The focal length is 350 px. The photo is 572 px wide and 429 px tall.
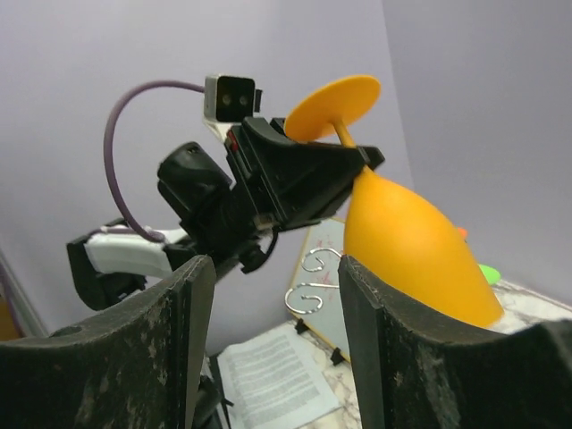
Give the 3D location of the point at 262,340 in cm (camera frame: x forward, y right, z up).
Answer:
(90.0, -6.8, -31.8)

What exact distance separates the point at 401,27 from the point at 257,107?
2.406 ft

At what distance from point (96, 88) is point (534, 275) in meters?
1.051

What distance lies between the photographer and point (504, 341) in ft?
0.128

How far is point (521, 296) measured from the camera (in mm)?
818

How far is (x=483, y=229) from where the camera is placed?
2.940 ft

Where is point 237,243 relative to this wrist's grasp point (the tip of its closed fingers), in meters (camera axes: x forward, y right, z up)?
(0.204, -0.046, -0.007)

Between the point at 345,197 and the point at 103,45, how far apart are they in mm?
684

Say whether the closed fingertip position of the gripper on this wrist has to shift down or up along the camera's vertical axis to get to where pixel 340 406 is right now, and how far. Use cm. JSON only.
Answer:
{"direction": "down", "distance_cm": 34.1}

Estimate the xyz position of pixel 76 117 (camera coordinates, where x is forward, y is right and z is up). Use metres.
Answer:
(0.704, -0.432, 0.202)

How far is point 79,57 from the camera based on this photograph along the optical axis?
0.686m

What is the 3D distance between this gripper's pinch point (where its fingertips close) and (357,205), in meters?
0.094

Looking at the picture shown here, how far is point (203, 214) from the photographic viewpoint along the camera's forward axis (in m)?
0.369

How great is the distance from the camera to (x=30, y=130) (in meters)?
0.680

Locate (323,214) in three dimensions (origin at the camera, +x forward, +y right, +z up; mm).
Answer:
(283, 28, 2)

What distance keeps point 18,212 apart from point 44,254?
99 mm

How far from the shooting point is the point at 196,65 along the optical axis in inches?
30.40

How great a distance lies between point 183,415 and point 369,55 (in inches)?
39.19

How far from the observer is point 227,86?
0.309m

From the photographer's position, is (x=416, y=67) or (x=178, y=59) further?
(x=416, y=67)

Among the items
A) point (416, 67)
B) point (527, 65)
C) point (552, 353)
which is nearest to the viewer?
point (552, 353)

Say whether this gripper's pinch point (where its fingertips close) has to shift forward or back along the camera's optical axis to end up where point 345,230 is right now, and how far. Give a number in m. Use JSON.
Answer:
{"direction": "forward", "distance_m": 0.082}

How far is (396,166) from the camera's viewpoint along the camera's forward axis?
104.7 cm

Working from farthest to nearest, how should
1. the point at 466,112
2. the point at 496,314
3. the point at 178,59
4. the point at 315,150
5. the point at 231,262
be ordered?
the point at 466,112 > the point at 178,59 > the point at 231,262 > the point at 315,150 > the point at 496,314

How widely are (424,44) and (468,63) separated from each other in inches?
5.43

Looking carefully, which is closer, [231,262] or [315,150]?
[315,150]

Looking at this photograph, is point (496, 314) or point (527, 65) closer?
point (496, 314)
